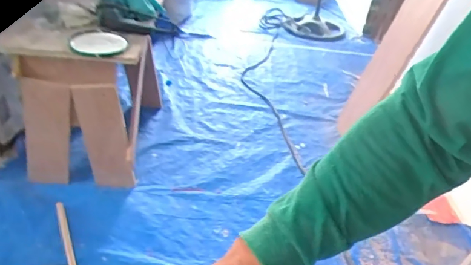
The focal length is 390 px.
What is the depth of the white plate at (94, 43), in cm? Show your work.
Edges: (68, 43), (128, 43)
True size ≈ 17.3 cm
Size in the image = 128 - 68 = 60 px
Distance = focal length · true size / size in the image = 390 · 17.3 / 60 = 112.5 cm
